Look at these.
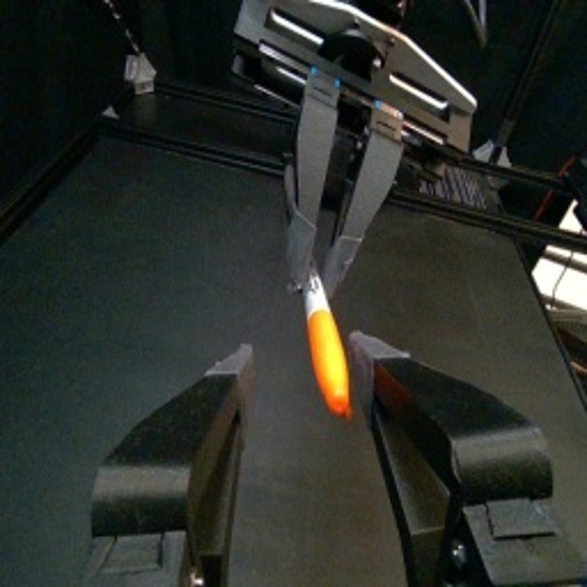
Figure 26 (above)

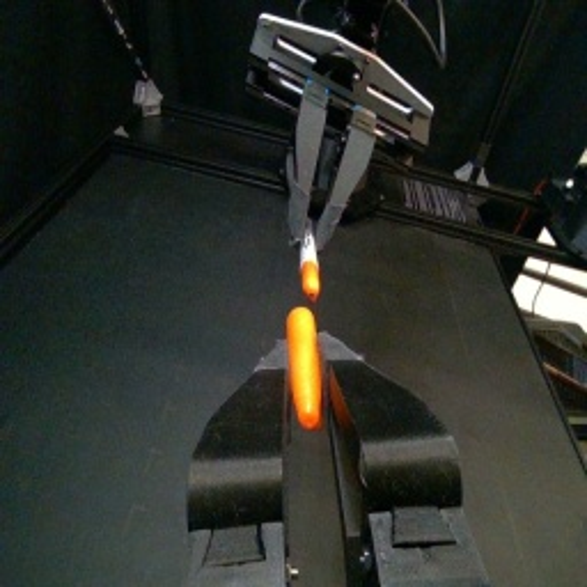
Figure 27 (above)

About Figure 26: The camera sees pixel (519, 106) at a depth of 69cm.
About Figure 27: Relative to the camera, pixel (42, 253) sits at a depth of 48cm.
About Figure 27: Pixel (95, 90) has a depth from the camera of 63cm.
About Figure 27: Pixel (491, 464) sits 40cm from the camera.
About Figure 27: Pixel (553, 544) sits 36cm from the camera.
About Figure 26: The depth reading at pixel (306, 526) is 31cm.
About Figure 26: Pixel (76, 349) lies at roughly 37cm from the camera.
